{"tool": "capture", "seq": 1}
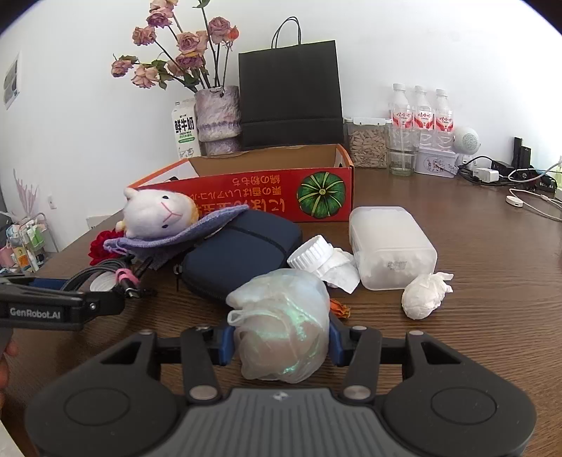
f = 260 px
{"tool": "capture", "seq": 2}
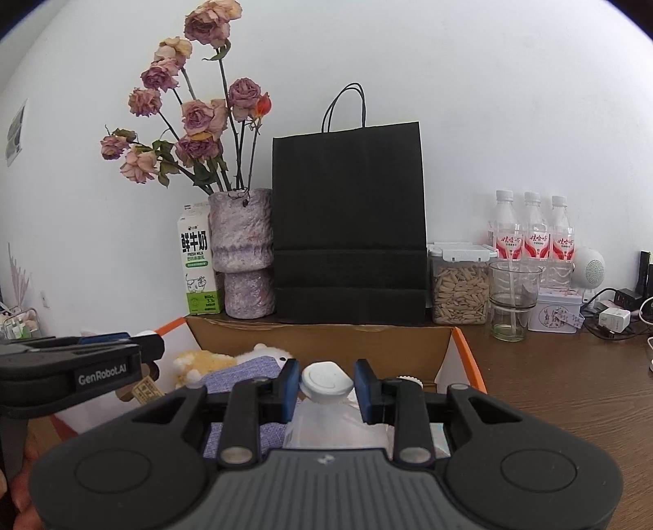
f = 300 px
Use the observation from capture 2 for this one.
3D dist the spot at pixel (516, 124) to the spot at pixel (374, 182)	33.1 centimeters
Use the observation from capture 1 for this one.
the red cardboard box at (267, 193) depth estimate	31.9 centimeters
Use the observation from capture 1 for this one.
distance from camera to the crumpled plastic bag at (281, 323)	11.1 centimeters
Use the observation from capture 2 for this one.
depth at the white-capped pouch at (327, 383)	12.8 centimeters
